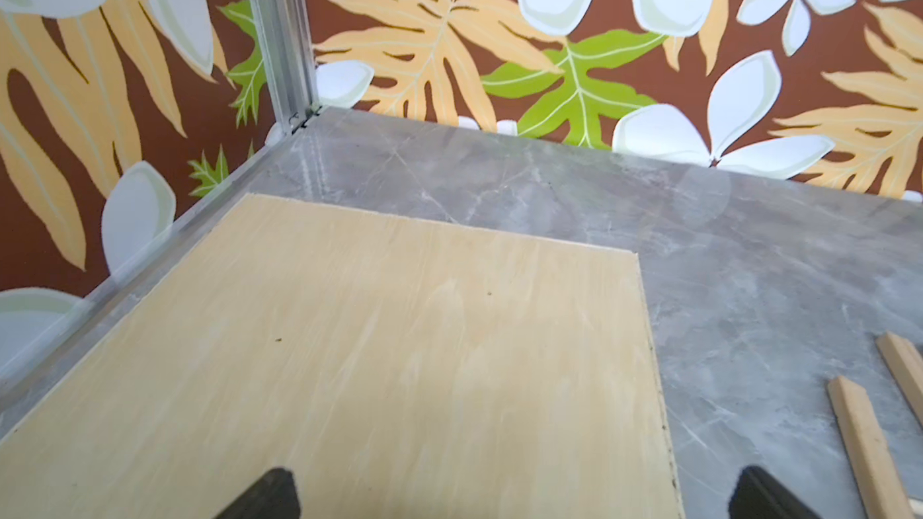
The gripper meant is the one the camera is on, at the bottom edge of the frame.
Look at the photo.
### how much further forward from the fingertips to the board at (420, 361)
approx. 131 millimeters

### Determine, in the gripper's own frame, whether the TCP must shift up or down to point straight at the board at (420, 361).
down

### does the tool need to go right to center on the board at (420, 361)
no

